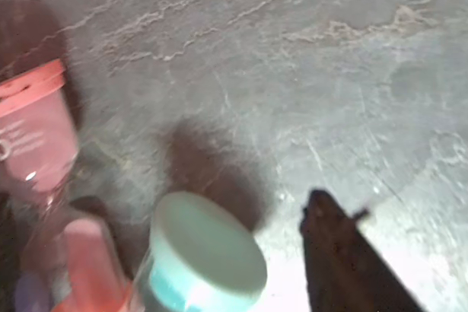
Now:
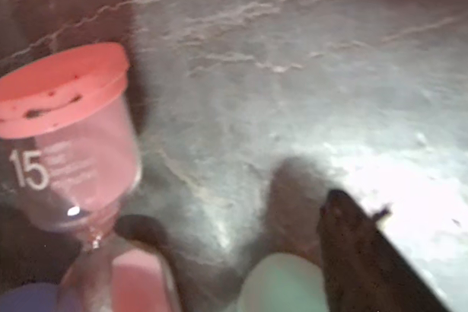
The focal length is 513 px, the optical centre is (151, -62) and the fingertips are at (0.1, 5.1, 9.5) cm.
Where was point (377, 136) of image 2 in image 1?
[234, 91]
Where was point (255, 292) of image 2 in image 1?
[162, 213]
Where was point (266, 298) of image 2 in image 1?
[170, 216]
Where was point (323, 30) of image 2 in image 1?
[191, 24]
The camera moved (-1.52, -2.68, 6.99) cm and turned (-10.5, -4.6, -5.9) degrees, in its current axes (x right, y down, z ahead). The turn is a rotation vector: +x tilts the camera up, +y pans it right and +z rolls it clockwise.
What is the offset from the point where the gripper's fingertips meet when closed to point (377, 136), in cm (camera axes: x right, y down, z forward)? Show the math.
Same point in image 1: (234, 91)
Lens distortion: small
Without the rotation = (234, 91) rotated by (10.5, 4.6, 5.9) degrees = (262, 4)
Disparity in y = 4 - 136 = -132 px
Pixels from centre = 4 - (-62) = 66 px
Depth = (focal length * move down - pixels from centre * move ahead) / disparity = (513 * (-2.68) - 66 * 6.99) / (-132) = (-1374.84 - 461.34) / (-132) = -1836.18 / (-132) = 13.9 cm
Right of the camera ~ 6.1 cm
Down from the camera ~ 5.0 cm
Offset = (right, down, depth) - fingertips = (6.1, 5.0, 13.9) - (0.1, 5.1, 9.5) = (6.0, -0.1, 4.4) cm
Would closing now pinch that exact spot? no
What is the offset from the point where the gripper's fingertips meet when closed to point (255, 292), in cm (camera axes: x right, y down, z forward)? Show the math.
Same point in image 1: (162, 213)
Lens distortion: small
Without the rotation = (162, 213) rotated by (10.5, 4.6, 5.9) degrees = (179, 104)
Disparity in y = 104 - 292 = -188 px
Pixels from centre = 104 - (-62) = 166 px
Depth = (focal length * move down - pixels from centre * move ahead) / disparity = (513 * (-2.68) - 166 * 6.99) / (-188) = (-1374.84 - 1160.34) / (-188) = -2535.18 / (-188) = 13.5 cm
Right of the camera ~ 2.7 cm
Down from the camera ~ 8.7 cm
Offset = (right, down, depth) - fingertips = (2.7, 8.7, 13.5) - (0.1, 5.1, 9.5) = (2.6, 3.6, 4.0) cm
Would closing now pinch that exact spot? no
